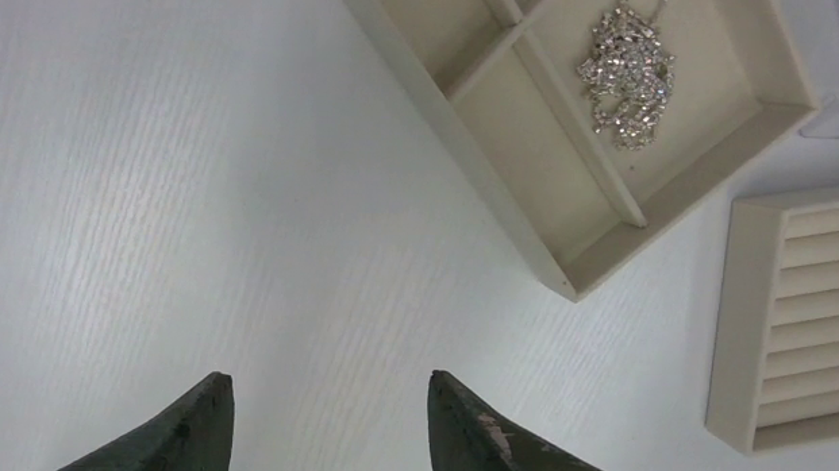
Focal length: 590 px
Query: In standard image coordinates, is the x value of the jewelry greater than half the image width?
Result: yes
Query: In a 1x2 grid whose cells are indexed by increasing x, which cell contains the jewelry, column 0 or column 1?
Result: column 1
